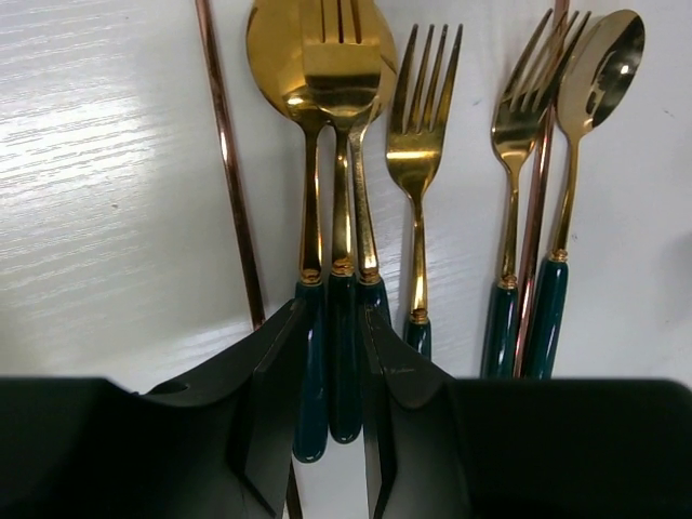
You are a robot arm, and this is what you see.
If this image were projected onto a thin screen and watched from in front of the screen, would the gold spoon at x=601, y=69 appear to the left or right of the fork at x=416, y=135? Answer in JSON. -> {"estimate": "right"}
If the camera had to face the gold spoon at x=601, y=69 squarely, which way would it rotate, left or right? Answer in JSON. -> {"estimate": "right"}
